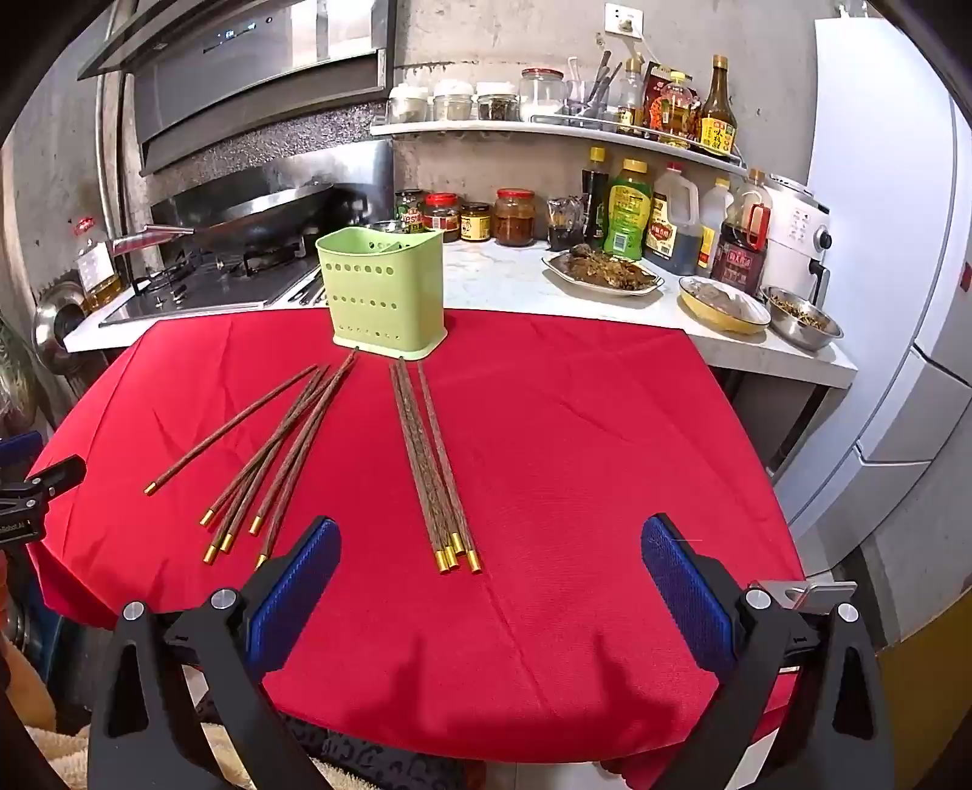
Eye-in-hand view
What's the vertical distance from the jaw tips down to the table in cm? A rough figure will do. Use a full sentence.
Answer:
The fingertips are 13cm off the table.
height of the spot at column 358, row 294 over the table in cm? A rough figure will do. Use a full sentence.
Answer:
Relative to the table, the height of the spot at column 358, row 294 is 8cm.
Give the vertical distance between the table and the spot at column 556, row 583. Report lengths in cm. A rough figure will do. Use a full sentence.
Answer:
Relative to the table, the height of the spot at column 556, row 583 is 0cm.
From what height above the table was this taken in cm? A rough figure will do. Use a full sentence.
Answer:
The camera is 24cm above the table.
